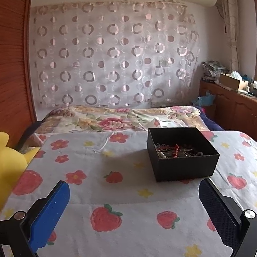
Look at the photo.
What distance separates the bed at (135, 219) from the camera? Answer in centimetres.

21.5

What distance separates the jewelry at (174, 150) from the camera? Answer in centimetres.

34.9

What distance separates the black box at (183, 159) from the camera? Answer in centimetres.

26.9

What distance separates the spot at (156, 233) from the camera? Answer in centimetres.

19.1

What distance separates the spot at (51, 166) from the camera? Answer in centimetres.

32.7

